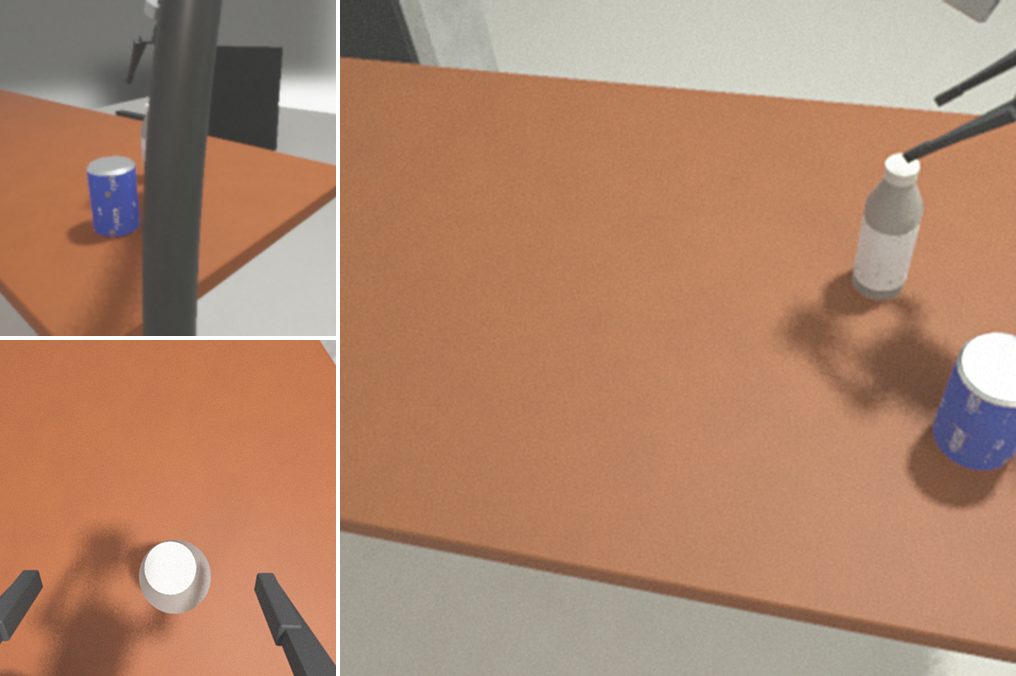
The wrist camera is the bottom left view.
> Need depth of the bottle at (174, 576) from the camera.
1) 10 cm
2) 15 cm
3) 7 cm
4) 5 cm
2)
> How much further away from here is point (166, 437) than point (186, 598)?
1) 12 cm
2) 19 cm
2)
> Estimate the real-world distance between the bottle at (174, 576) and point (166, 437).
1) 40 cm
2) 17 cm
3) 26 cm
3)
